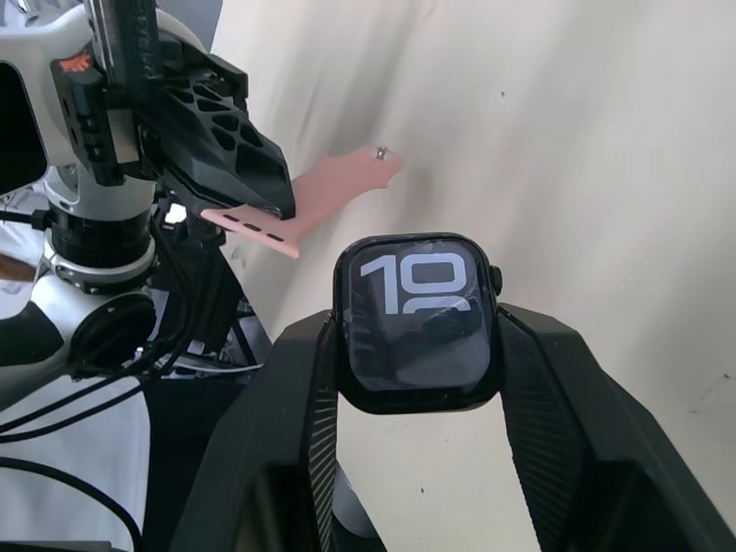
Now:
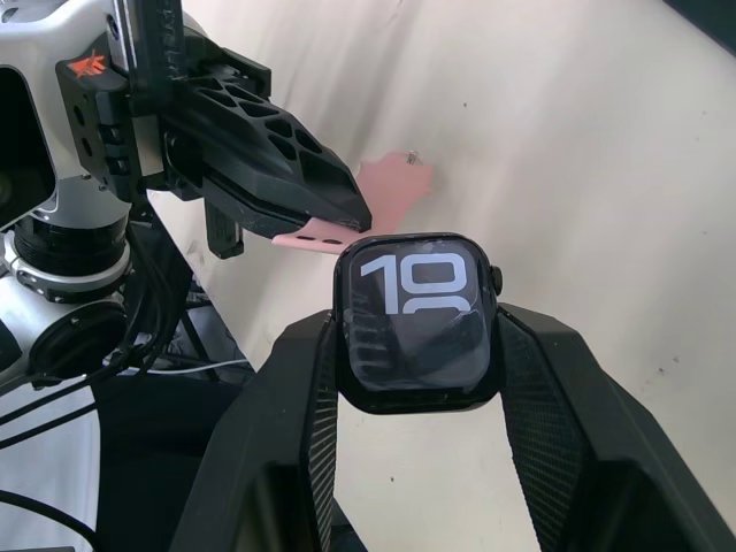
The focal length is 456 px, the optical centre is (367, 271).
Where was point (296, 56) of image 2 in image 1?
[315, 68]
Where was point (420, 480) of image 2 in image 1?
[417, 479]
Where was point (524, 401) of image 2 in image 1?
on the gripper
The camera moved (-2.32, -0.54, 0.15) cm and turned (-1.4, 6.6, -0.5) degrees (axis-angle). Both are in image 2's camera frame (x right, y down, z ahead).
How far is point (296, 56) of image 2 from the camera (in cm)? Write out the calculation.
In image 1: (315, 68)
Lens distortion: small
Corrected for the turn = (315, 68) rotated by (1.4, -6.6, 0.5) degrees = (262, 50)
Disparity in x = 262 − 296 = -34 px
Pixels from centre = 262 − 367 = -105 px
Depth = (focal length × move right − pixels from centre × move ahead) / disparity = (456 × (-2.32) − (-105) × 0.15) / (-34) = (-1057.92 − (-15.75)) / (-34) = -1042.17 / (-34) = 30.7 cm
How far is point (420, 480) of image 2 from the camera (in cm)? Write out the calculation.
In image 1: (417, 479)
Lens distortion: small
Corrected for the turn = (417, 479) rotated by (1.4, -6.6, 0.5) degrees = (362, 465)
Disparity in x = 362 − 420 = -58 px
Pixels from centre = 362 − 367 = -5 px
Depth = (focal length × move right − pixels from centre × move ahead) / disparity = (456 × (-2.32) − (-5) × 0.15) / (-58) = (-1057.92 − (-0.75)) / (-58) = -1057.17 / (-58) = 18.2 cm
